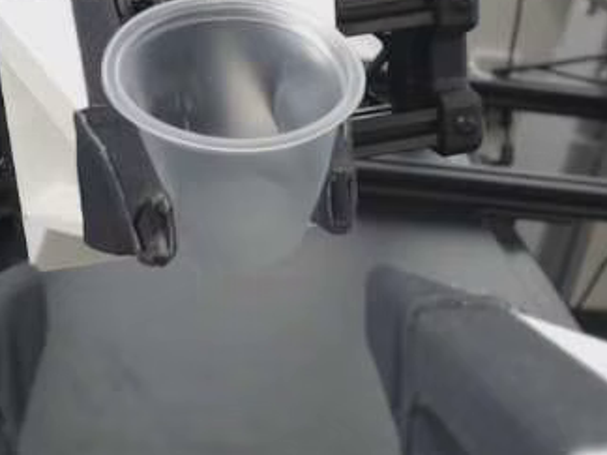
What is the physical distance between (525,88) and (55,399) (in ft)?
1.495

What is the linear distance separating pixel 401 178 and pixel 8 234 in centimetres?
21.4

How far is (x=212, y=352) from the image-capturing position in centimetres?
49.4

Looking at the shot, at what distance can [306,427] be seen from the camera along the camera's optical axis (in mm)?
460

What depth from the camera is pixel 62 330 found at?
488 mm

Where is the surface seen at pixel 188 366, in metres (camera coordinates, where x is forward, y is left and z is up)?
(0.483, 0.047, -0.056)

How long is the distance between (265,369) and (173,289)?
0.223 feet

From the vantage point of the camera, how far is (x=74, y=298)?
0.512 m

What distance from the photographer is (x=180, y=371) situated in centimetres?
47.8

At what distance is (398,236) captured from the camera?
2.017ft

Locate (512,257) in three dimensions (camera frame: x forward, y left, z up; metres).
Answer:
(0.618, -0.106, -0.015)

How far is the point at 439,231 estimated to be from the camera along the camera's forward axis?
0.628m

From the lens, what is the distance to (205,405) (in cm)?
46.1

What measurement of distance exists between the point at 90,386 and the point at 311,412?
0.087 m

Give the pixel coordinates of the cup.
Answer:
(233, 132)
